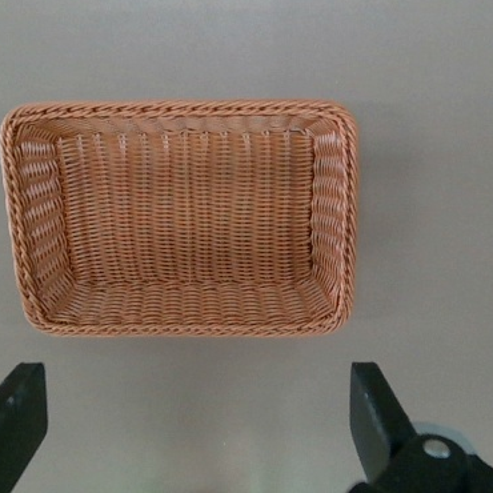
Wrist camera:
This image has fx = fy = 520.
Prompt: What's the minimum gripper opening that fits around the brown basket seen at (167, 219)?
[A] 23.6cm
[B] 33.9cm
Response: A

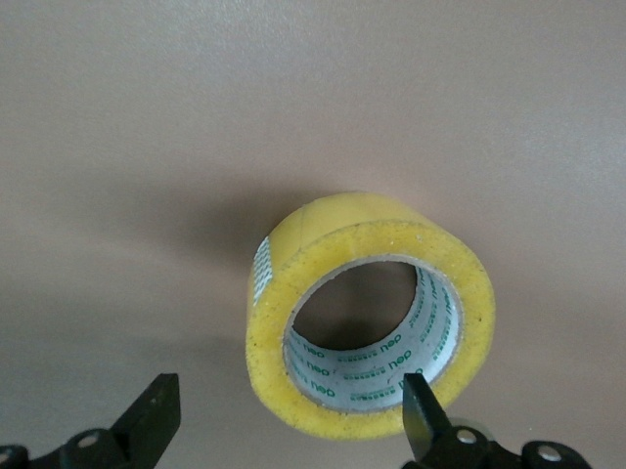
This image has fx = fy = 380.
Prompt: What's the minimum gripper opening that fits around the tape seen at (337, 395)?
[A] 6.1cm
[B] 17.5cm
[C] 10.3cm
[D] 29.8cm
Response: C

